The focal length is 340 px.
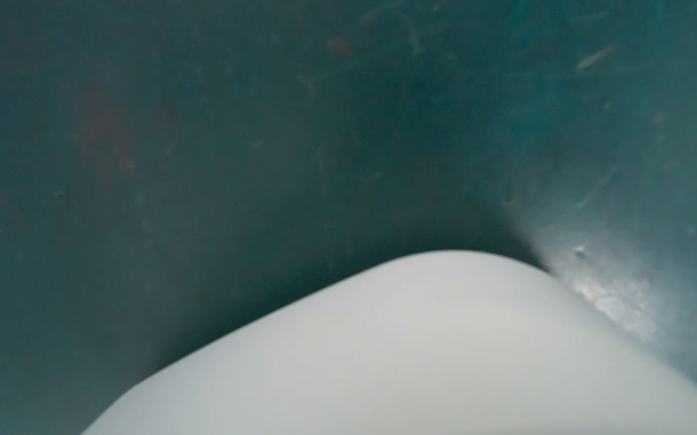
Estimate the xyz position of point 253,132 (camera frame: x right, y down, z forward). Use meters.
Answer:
(-0.021, -0.017, 0.078)

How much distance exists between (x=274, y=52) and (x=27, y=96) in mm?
57

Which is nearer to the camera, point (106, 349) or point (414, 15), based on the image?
point (414, 15)

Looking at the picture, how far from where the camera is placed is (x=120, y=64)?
0.076 metres

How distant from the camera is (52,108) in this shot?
0.080 m

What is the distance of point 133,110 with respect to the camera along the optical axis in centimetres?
7.9

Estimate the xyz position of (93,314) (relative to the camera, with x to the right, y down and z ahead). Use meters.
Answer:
(-0.069, 0.025, 0.095)

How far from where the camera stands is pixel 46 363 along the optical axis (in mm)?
101

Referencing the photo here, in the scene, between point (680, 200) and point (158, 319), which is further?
point (158, 319)

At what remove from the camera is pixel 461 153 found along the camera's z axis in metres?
0.074

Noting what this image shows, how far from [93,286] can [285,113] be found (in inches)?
2.68

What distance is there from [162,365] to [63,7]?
0.271 feet

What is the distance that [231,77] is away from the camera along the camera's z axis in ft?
0.246

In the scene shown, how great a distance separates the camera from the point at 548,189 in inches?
2.95

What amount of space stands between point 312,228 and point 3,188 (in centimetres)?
7.7

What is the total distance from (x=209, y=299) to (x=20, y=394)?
0.072 metres

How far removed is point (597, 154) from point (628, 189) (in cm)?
1.1

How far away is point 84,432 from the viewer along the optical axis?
0.098 metres

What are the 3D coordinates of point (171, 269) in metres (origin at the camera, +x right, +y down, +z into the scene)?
(-0.045, 0.013, 0.089)

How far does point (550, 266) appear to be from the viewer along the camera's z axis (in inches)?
3.12

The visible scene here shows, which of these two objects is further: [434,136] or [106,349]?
[106,349]
